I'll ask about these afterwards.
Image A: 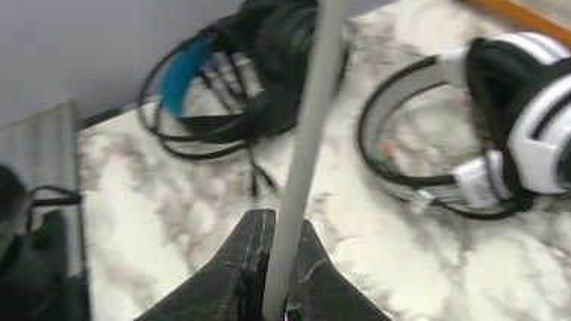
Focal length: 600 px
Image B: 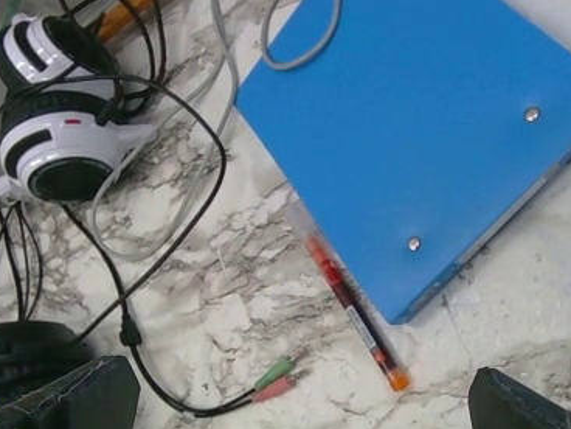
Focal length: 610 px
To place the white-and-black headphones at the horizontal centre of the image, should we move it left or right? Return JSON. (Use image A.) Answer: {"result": "left"}
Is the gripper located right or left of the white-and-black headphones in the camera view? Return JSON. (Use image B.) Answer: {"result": "right"}
